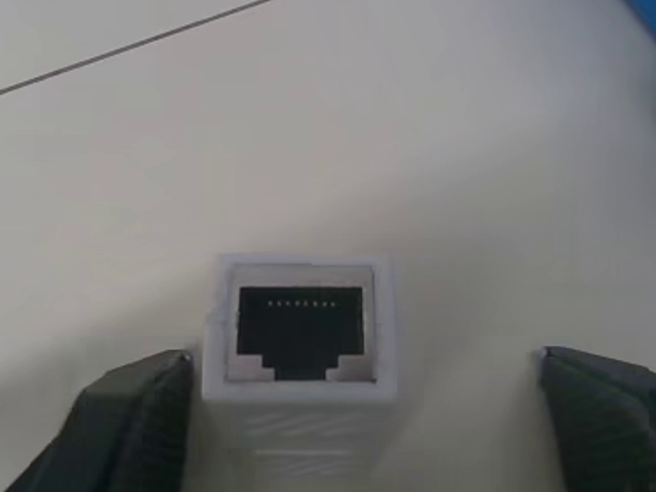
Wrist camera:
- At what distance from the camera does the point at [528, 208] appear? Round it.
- Approximately 12 centimeters.
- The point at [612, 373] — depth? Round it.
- The point at [612, 373] sits about 9 centimeters away.
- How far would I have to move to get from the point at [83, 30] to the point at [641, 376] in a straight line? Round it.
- It's about 12 centimeters.
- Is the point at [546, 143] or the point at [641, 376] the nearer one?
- The point at [641, 376] is in front.
